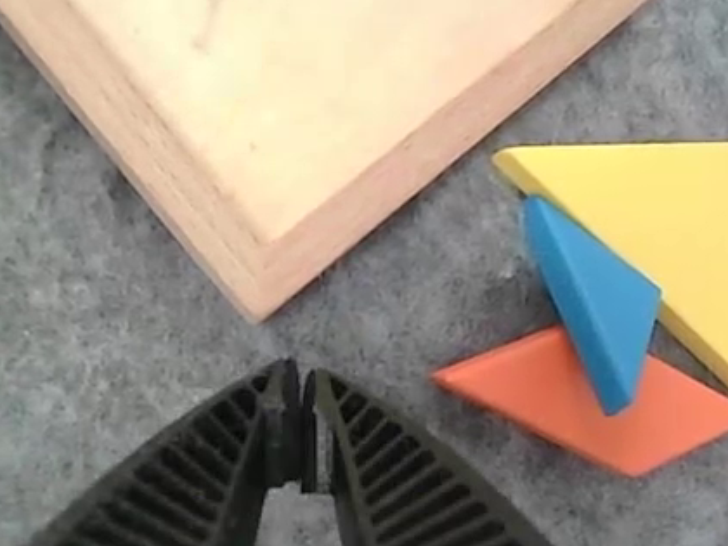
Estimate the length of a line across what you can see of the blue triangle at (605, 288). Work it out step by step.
Physical size ≈ 1.9 cm
Opposite edges: (557, 311), (640, 272)
Apparent size = √((640 - 557)² + (311 - 272)²) = 92 px
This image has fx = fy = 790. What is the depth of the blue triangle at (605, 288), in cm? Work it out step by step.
Depth = focal length × physical size / apparent size = 790 × 1.9 / 92 = 16.3 cm
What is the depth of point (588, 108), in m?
0.182
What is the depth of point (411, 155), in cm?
15.9
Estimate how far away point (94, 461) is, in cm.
14.1
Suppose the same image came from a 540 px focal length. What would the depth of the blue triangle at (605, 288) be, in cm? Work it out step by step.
Depth = focal length × physical size / apparent size = 540 × 1.9 / 92 = 11.2 cm
